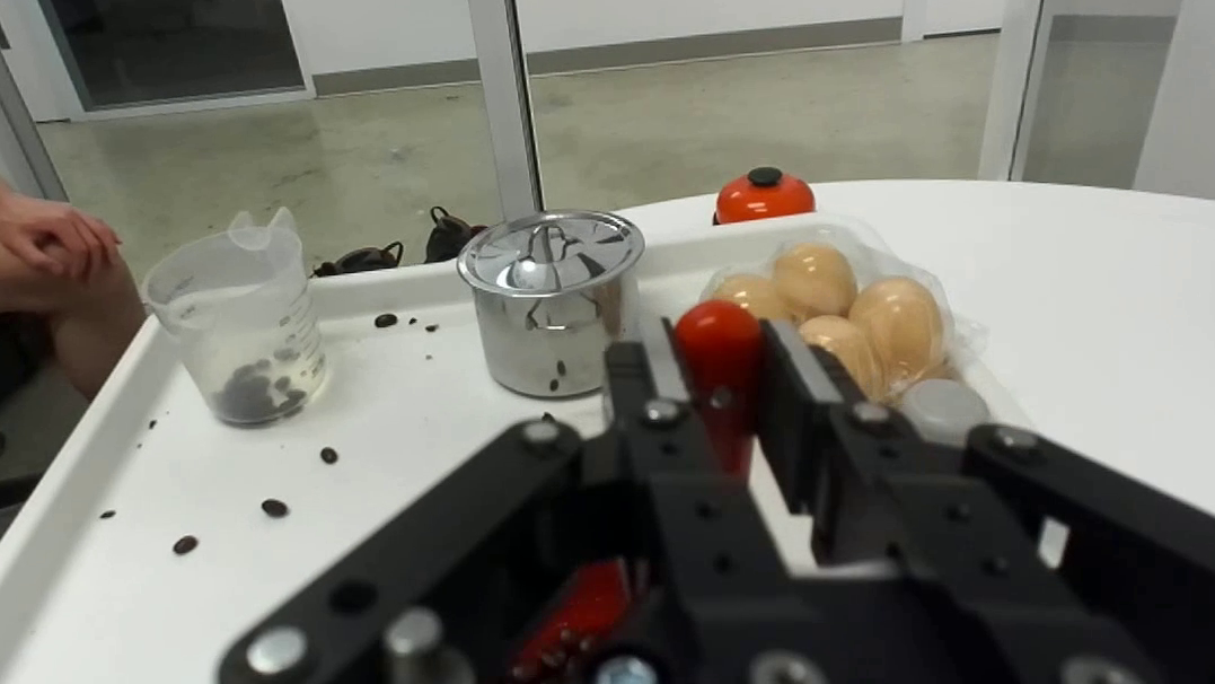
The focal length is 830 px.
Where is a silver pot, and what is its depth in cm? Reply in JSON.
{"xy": [546, 266], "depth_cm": 41.5}
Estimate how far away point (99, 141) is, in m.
3.162
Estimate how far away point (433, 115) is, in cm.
299.0
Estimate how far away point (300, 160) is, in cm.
276.1
